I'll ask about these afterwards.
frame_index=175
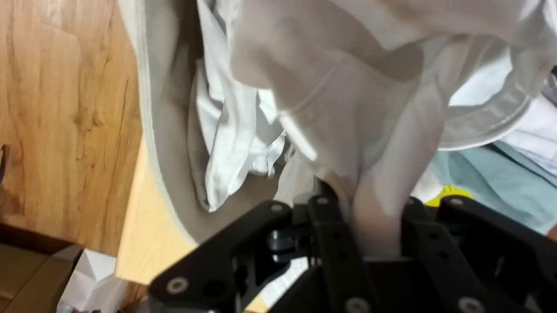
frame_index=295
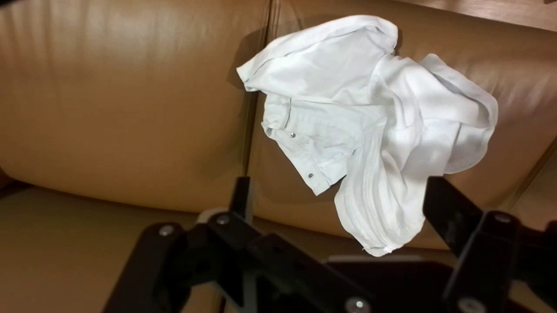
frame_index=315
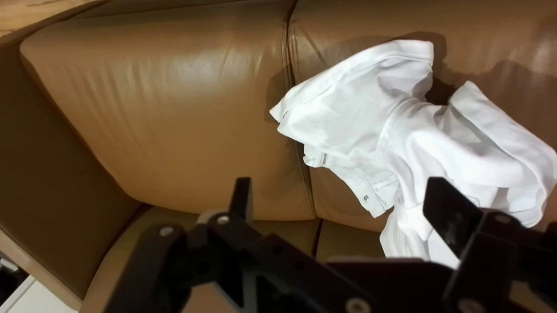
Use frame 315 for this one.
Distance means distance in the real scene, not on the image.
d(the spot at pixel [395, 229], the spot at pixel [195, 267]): 0.365 m.
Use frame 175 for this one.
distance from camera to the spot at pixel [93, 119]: 1.154 m.
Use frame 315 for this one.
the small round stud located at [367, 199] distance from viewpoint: 0.583 m.
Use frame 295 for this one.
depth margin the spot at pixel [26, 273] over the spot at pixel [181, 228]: 0.483 m.
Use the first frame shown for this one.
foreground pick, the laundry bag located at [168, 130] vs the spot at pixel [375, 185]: The spot at pixel [375, 185].
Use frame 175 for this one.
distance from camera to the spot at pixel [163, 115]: 0.217 m.
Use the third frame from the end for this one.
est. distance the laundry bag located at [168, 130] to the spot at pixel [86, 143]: 1.177 m.
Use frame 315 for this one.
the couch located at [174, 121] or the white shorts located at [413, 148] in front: The white shorts.
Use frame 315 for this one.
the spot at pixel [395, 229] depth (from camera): 0.424 m.
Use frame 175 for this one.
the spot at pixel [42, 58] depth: 1.042 m.
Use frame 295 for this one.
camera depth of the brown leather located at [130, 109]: 0.592 m.
